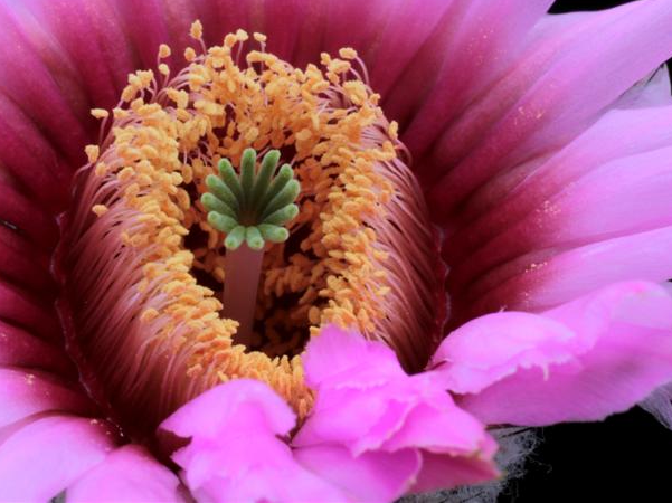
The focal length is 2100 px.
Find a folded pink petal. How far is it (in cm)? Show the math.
Pixel: (385, 423)
Edge pixels: (304, 369), (481, 481)
Apparent span = sqrt((481 - 304)^2 + (481 - 369)^2) = 209 px
Real span ≈ 1.3 cm
Depth = focal length * real span / apparent span = 2100 * 1.3 / 209 = 13.1 cm
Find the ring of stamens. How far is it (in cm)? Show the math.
Pixel: (178, 240)
Edge pixels: (67, 324), (399, 143)
Apparent span = sqrt((399 - 67)^2 + (324 - 143)^2) = 378 px
Real span ≈ 3.0 cm
Depth = focal length * real span / apparent span = 2100 * 3.0 / 378 = 16.7 cm
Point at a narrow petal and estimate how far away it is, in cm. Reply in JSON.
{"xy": [126, 480], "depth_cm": 13.8}
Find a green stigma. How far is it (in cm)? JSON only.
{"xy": [252, 200], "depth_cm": 15.9}
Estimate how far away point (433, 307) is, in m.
0.17
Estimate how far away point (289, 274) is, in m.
0.17
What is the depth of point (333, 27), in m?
0.17
